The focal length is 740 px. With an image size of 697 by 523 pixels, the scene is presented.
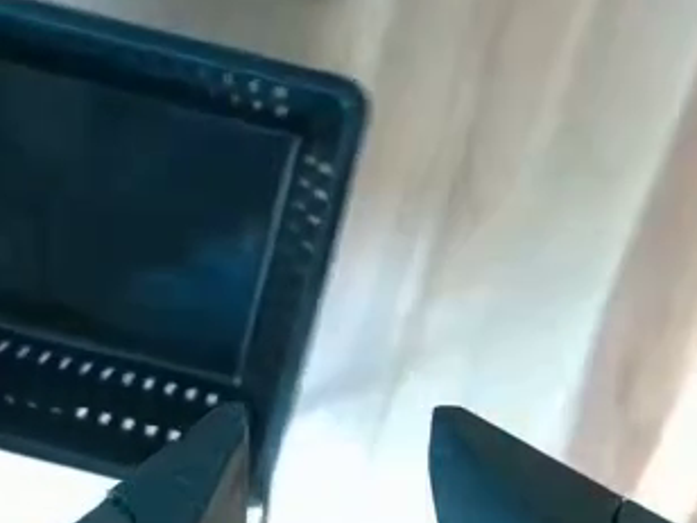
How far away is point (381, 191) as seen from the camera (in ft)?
0.935

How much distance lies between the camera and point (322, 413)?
30.0 centimetres

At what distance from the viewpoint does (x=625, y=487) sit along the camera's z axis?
0.307 metres

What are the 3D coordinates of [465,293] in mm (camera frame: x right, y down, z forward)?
(45, 13, 292)

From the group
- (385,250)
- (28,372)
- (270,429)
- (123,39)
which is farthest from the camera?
(385,250)

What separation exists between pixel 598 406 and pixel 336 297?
11.5 centimetres

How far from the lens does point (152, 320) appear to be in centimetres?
26.1

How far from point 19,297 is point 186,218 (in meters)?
0.067

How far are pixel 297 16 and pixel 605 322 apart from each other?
0.166 meters

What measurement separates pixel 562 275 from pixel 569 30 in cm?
8.9

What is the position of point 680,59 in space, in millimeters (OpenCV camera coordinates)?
(118, -72, 279)

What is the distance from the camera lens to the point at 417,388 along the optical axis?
29.9 centimetres

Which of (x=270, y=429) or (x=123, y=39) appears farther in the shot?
(x=270, y=429)

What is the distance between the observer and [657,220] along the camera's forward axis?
0.289 meters

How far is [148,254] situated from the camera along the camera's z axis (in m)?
0.258

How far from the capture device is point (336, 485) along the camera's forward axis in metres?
0.306

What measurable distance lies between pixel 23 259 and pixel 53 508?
12.3 centimetres

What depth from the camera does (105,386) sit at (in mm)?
227

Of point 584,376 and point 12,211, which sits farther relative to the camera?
point 584,376

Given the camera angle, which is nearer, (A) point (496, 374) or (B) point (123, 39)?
(B) point (123, 39)

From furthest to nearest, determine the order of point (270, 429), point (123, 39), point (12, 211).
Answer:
1. point (12, 211)
2. point (270, 429)
3. point (123, 39)

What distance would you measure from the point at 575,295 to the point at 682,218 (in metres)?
0.048

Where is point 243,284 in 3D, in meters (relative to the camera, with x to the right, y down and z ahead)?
(-0.038, 0.008, 0.263)
